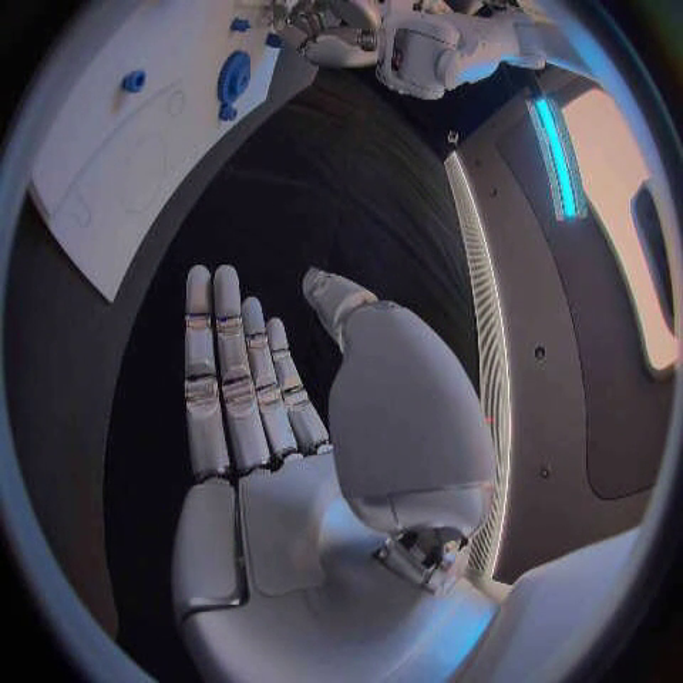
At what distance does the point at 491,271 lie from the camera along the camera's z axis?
1246 millimetres

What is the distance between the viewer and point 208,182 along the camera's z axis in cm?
24.0

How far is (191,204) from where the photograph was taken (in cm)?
21.9
